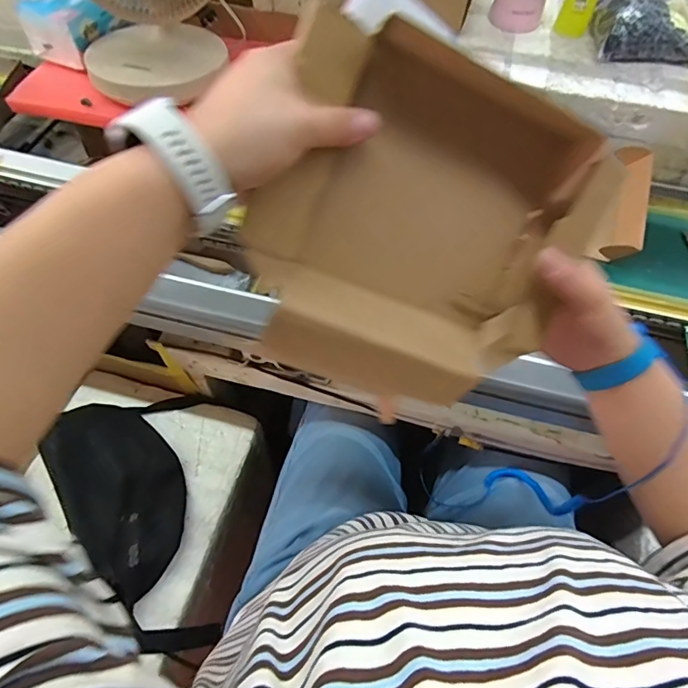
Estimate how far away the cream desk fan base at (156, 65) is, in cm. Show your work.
Edges: (83, 61), (229, 61)
True span: about 20.7 cm
Apparent span = 229 - 83 = 146 px
Focal length: about 480 px
Depth = focal length * true span / apparent span = 480 * 20.7 / 146 = 68.1 cm
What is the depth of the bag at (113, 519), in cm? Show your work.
Edges: (61, 414), (165, 571)
True span: about 24.4 cm
Apparent span = sqrt((165 - 61)^2 + (571 - 414)^2) = 188 px
Depth = focal length * true span / apparent span = 480 * 24.4 / 188 = 62.3 cm
